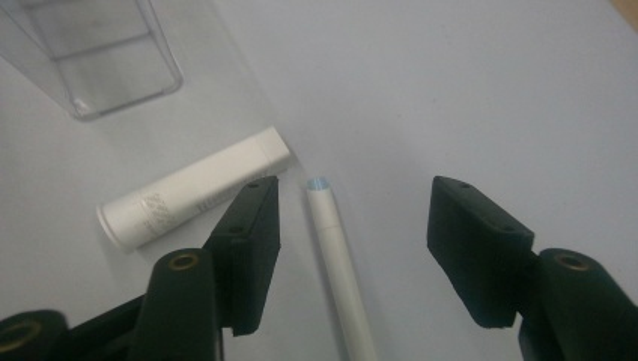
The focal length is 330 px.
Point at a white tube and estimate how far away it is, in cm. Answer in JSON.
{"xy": [140, 215], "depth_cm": 14.2}
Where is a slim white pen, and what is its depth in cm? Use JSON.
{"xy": [331, 236], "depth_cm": 16.4}
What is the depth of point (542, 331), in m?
0.06
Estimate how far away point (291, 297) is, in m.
0.16
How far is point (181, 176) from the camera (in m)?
0.15
